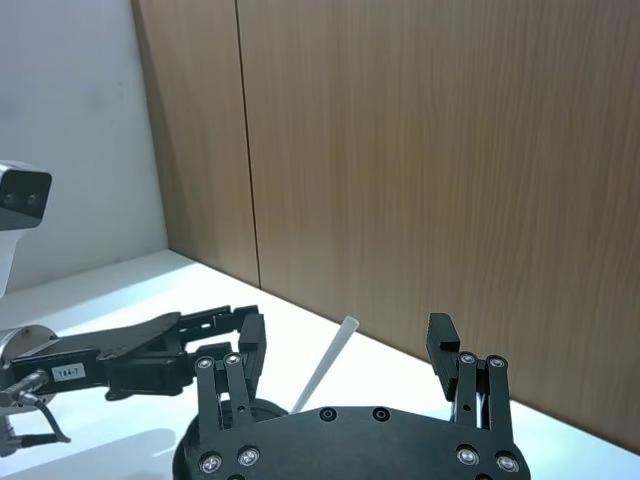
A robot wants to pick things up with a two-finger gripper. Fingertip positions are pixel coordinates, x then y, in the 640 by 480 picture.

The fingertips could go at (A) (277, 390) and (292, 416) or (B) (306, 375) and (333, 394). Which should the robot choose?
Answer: B

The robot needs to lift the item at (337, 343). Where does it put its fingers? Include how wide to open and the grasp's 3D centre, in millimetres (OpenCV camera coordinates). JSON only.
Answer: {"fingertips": [[297, 389], [346, 348]], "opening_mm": 90, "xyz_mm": [2, 148, 455]}

